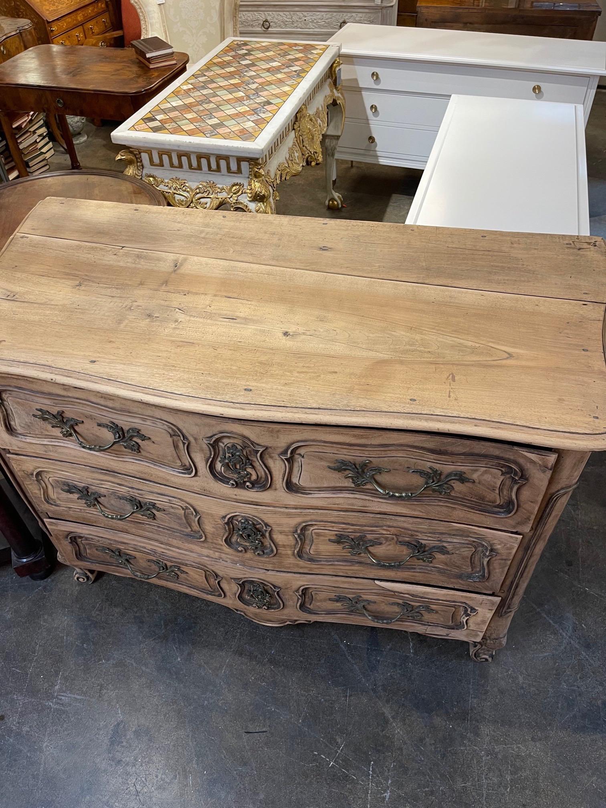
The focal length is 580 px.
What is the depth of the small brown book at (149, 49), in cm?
261.7
